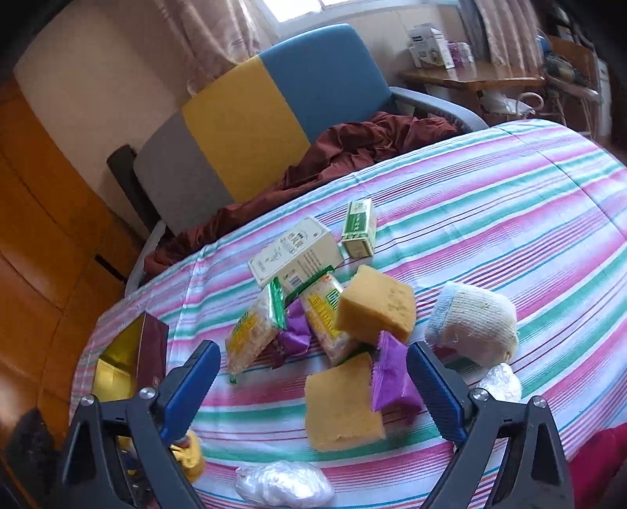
The cream sock ball at (474, 321) and the green-printed small box at (358, 227) sit about 16.6 cm from each other.
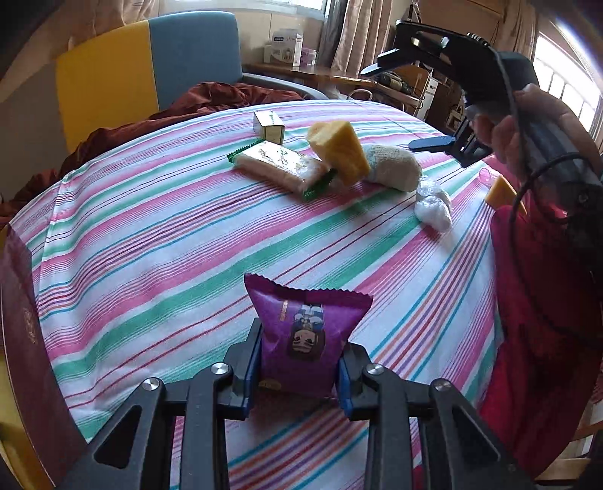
The purple snack packet at (305, 332) and the yellow sponge at (339, 151) sit about 17.5 cm from each other.
